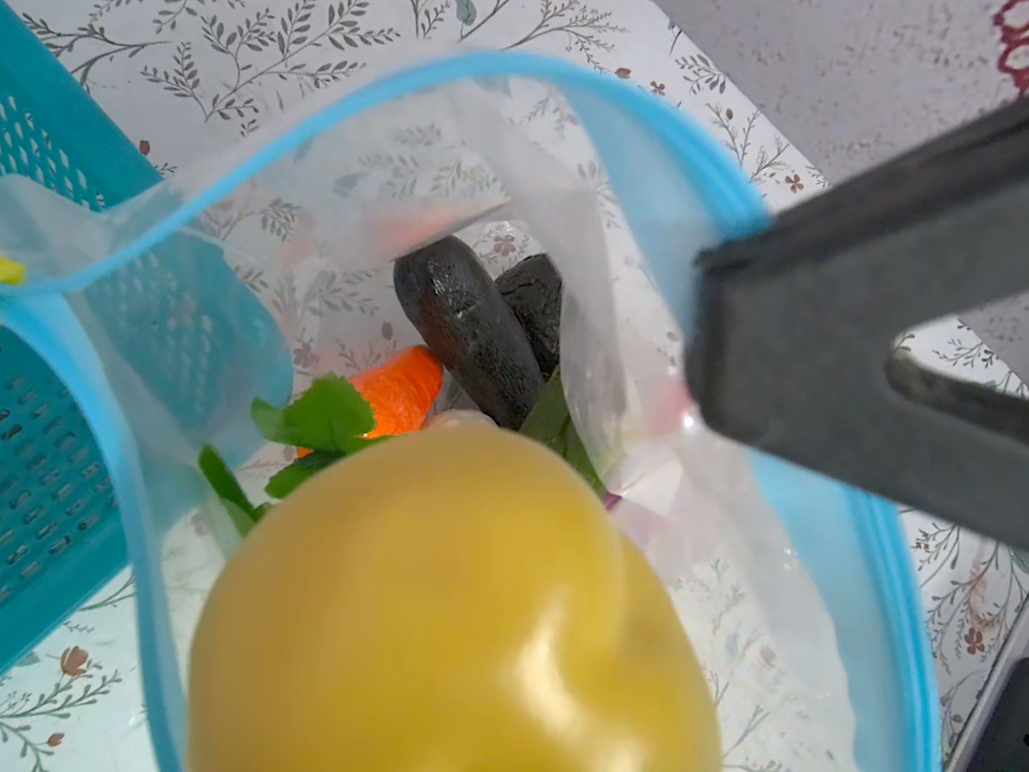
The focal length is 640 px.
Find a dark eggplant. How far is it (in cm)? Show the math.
Location: (461, 316)
Opposite edges: (437, 357), (509, 309)
Apparent size = √((509 - 437)² + (357 - 309)²) = 87 px
Actual size ≈ 4.0 cm
Distance from the camera = focal length · actual size / apparent size = 640 · 4.0 / 87 = 29.4 cm
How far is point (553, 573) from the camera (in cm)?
6.9
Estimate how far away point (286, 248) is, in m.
0.359
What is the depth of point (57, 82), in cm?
24.2
